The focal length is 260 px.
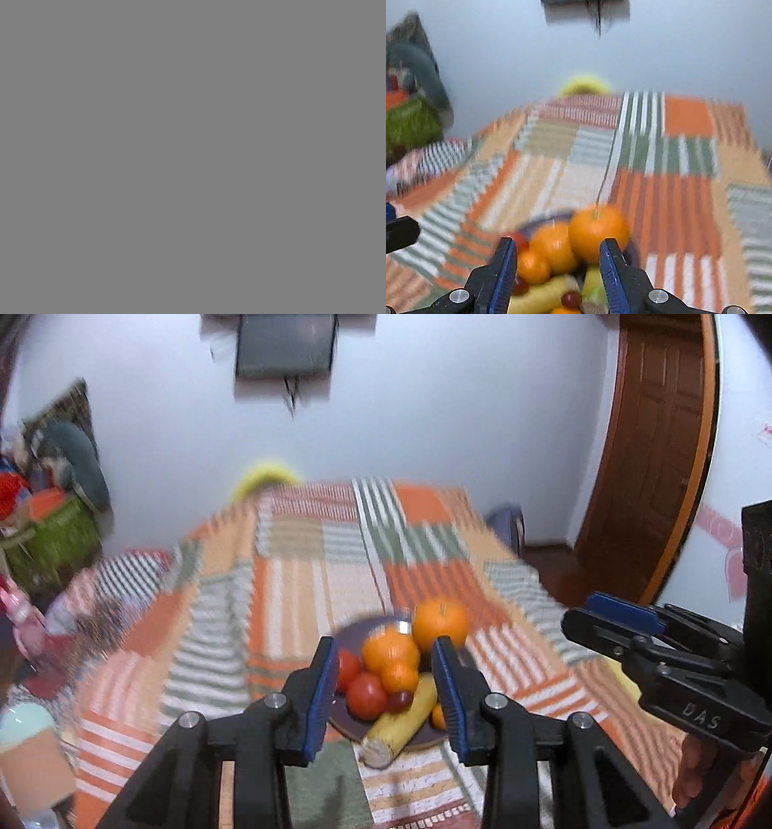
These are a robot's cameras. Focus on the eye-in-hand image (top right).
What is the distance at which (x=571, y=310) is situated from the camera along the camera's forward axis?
22.9 cm

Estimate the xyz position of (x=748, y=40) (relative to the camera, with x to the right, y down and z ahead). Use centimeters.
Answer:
(84.6, -59.2, 102.4)

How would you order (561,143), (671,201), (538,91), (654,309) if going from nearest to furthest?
(654,309) → (671,201) → (561,143) → (538,91)

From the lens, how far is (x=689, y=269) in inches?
11.21

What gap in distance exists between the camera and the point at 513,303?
22.8 centimetres

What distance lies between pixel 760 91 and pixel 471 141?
1.362 meters

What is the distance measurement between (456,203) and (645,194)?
13.70 inches

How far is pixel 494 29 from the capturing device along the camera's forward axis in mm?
1286

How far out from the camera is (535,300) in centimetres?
23.5

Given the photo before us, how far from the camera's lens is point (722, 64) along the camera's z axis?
3.696ft

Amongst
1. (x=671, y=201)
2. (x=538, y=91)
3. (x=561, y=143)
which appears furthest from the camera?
(x=538, y=91)

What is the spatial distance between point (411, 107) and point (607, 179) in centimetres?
140.7

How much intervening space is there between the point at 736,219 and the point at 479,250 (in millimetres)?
400

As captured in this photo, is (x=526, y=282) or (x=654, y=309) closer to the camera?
(x=654, y=309)

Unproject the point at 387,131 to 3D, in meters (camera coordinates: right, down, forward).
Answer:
(-1.055, -0.167, 1.196)

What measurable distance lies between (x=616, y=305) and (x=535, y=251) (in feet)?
0.713

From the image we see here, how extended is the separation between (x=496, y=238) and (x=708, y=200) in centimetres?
34.5

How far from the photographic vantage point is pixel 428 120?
1.489m

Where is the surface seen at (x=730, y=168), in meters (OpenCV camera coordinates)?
(0.298, 0.016, 0.461)

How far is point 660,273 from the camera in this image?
287mm

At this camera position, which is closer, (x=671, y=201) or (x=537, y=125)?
(x=671, y=201)

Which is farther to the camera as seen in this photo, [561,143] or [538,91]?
[538,91]

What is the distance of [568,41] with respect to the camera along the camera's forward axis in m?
1.256
